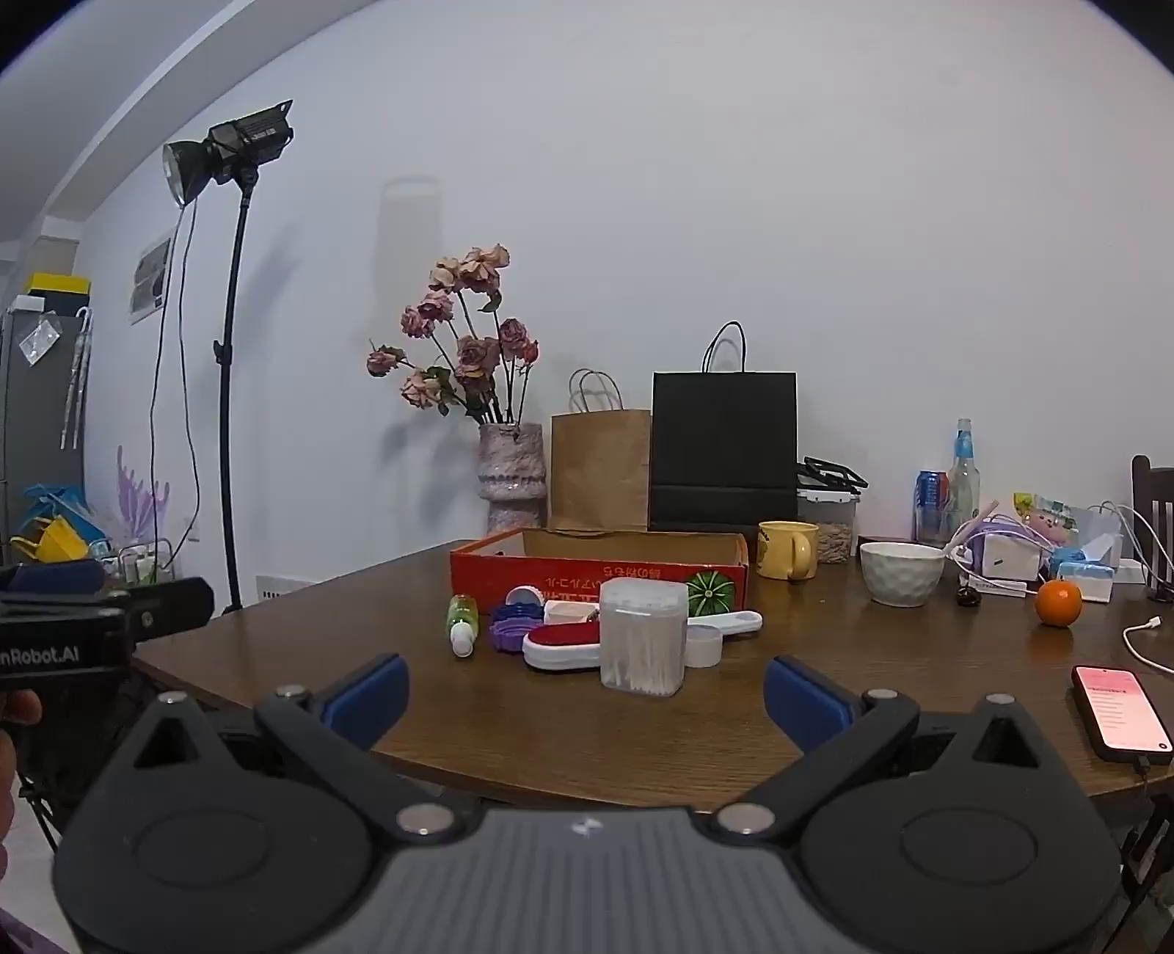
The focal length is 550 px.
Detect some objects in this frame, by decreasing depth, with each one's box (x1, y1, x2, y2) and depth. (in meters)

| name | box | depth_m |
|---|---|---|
| brown paper bag | [548, 369, 651, 531] | 1.018 |
| pink flower vase | [478, 423, 547, 534] | 1.013 |
| black paper bag | [649, 372, 797, 541] | 0.900 |
| blue can | [915, 470, 948, 510] | 0.845 |
| yellow mug | [756, 521, 818, 581] | 0.758 |
| white bowl | [859, 542, 945, 608] | 0.589 |
| red cardboard box | [451, 529, 748, 613] | 0.576 |
| clear cotton swab container | [599, 578, 688, 696] | 0.396 |

